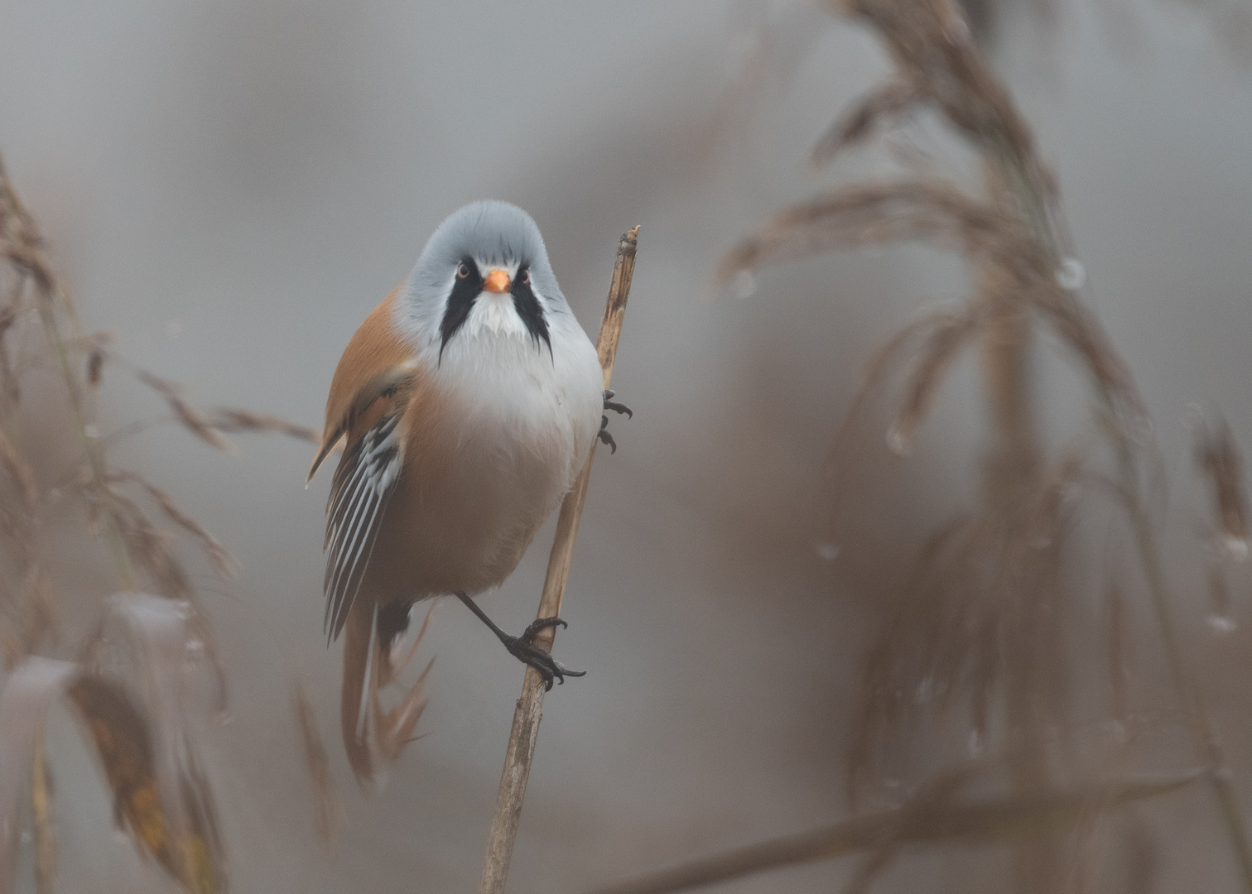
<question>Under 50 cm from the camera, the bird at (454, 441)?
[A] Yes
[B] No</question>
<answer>[A]</answer>
